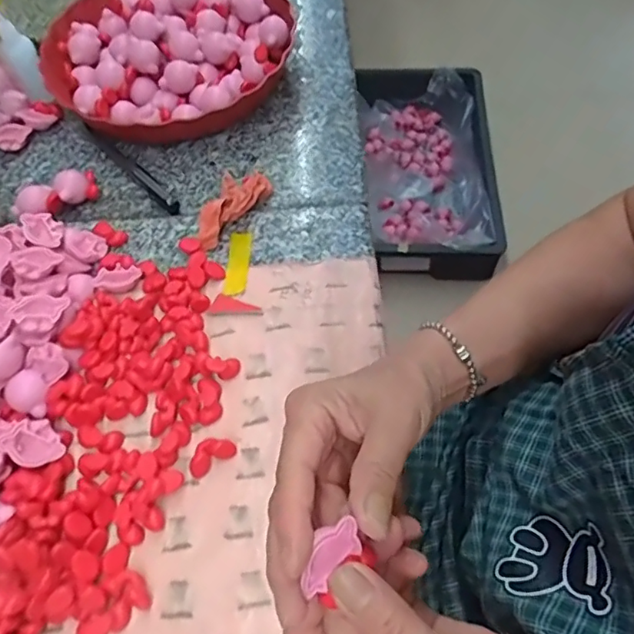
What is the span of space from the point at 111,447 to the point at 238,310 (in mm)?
128

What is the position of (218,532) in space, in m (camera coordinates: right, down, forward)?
(-0.060, 0.131, 0.336)

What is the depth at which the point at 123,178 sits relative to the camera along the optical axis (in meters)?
0.503

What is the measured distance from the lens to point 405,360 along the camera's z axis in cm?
31.9

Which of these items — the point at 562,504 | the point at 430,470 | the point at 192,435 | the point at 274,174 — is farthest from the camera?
the point at 274,174

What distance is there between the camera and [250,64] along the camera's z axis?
51.8cm

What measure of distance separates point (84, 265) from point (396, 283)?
925 mm

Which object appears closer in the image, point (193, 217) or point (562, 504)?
point (562, 504)

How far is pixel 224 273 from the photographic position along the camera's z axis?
43.0cm

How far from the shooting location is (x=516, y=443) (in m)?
0.342

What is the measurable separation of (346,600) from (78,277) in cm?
31.0

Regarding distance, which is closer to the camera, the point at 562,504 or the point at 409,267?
the point at 562,504

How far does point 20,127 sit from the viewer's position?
1.716 feet

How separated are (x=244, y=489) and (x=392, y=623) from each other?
14.0 centimetres

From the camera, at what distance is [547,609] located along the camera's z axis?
0.277 metres

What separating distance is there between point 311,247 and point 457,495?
0.218 m

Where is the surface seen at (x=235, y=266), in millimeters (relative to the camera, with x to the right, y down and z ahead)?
(-65, -41, 434)

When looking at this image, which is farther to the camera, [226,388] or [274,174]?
[274,174]

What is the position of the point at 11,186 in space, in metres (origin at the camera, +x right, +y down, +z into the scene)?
(-0.292, -0.125, 0.507)

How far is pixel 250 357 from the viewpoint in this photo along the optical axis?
390mm

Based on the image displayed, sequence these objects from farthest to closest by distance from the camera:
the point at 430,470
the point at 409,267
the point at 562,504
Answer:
the point at 409,267 > the point at 430,470 > the point at 562,504

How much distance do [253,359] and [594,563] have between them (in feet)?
0.761

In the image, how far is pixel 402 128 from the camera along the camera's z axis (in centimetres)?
152.6
